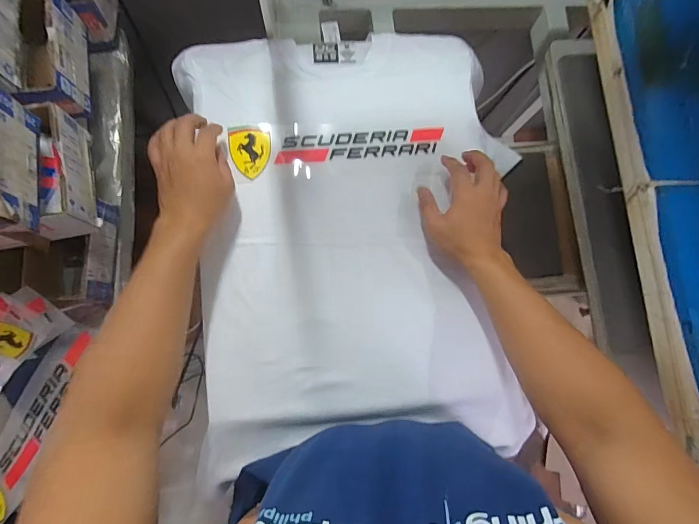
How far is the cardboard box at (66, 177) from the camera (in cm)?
50.7
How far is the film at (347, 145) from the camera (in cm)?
53.5
